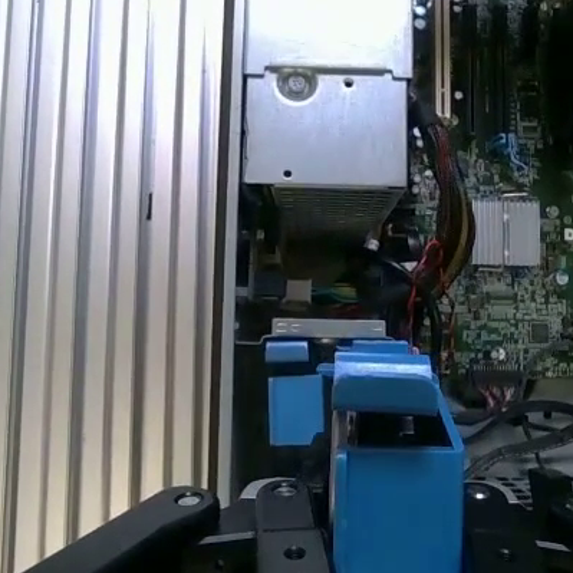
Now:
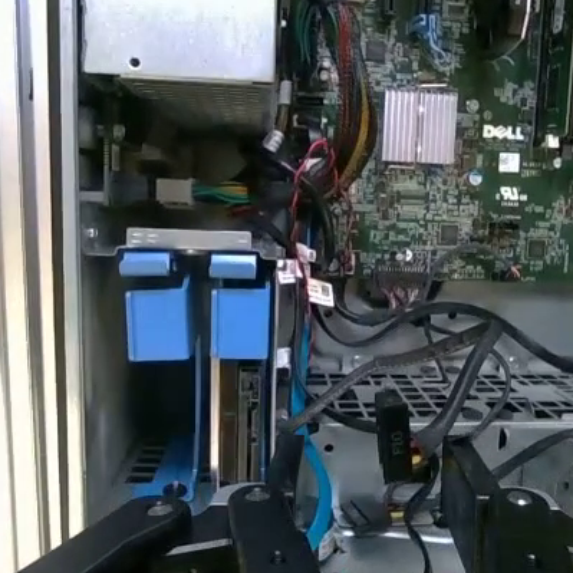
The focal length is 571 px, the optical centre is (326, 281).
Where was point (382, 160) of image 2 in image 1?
[472, 263]
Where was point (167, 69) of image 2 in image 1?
[314, 179]
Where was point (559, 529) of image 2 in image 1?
on the gripper
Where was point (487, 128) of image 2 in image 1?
[568, 231]
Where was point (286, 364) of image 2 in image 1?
hidden
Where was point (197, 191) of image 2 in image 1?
[315, 291]
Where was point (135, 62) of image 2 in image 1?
[288, 173]
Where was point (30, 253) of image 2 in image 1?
[140, 358]
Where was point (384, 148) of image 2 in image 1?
[473, 252]
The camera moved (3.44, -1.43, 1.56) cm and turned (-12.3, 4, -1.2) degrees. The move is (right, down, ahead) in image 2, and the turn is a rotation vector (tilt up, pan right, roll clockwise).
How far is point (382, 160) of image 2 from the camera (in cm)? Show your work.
In image 1: (472, 263)
Lens distortion: small
Without the rotation = (472, 263) rotated by (12.3, -4, 1.2) degrees = (435, 141)
Shift in x = 435 - 382 = 53 px
Pixels from centre = 435 - 326 = 109 px
Depth = (focal length * move right - pixels from centre * move ahead) / shift = (571 * 3.44 - 109 * 1.56) / 53 = (1964.24 - 170.04) / 53 = 1794.2 / 53 = 33.9 cm
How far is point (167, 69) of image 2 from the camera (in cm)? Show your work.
In image 1: (314, 179)
Lens distortion: small
Without the rotation = (314, 179) rotated by (12.3, -4, 1.2) degrees = (275, 44)
Shift in x = 275 - 167 = 108 px
Pixels from centre = 275 - 326 = -51 px
Depth = (focal length * move right - pixels from centre * move ahead) / shift = (571 * 3.44 - (-51) * 1.56) / 108 = (1964.24 - (-79.56)) / 108 = 2043.8 / 108 = 18.9 cm
